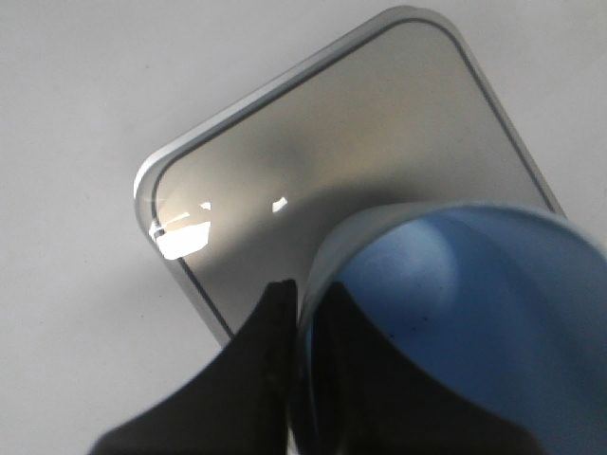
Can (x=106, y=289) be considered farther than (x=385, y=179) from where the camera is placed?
Yes

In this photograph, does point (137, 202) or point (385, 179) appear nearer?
point (385, 179)

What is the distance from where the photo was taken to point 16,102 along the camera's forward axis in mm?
198

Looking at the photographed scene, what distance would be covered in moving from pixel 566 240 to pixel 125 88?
18.8 cm

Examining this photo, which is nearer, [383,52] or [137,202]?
[383,52]

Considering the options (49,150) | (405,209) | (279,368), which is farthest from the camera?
(49,150)

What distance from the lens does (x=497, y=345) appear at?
162 millimetres

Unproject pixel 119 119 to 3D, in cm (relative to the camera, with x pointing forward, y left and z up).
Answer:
(20.2, 8.0, 3.7)

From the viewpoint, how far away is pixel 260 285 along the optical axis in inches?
6.90

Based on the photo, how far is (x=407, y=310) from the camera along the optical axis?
18.9cm

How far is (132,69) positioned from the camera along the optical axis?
202mm

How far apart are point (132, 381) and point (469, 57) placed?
21.2 centimetres

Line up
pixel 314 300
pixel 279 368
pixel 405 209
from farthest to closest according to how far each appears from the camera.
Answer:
1. pixel 405 209
2. pixel 314 300
3. pixel 279 368

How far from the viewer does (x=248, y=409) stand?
0.064 meters

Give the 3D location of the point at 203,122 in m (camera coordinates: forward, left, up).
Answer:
(0.188, 0.041, 0.034)

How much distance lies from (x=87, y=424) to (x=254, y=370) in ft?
0.555

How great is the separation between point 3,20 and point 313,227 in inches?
6.18

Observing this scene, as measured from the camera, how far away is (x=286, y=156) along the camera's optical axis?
6.86 inches

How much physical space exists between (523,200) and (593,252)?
3.1cm

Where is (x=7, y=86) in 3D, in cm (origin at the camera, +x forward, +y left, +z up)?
(19.7, 12.5, 5.0)

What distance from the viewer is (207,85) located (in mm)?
205

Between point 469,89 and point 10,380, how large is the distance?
22.6cm

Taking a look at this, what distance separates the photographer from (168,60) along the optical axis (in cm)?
20.3
